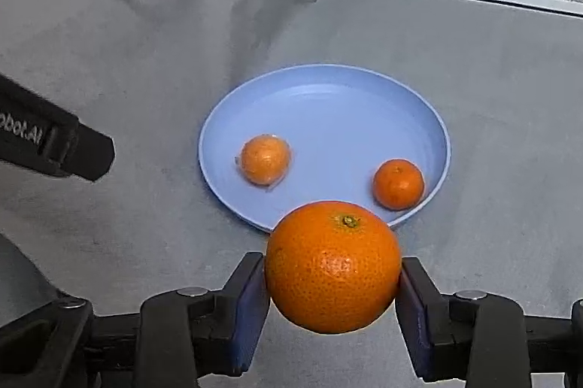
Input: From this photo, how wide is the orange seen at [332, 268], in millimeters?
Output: Roughly 32mm.
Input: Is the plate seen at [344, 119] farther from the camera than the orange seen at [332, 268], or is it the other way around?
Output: The plate lies farther out.
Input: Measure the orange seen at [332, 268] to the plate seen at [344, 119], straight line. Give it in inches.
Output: Approximately 14.4in.
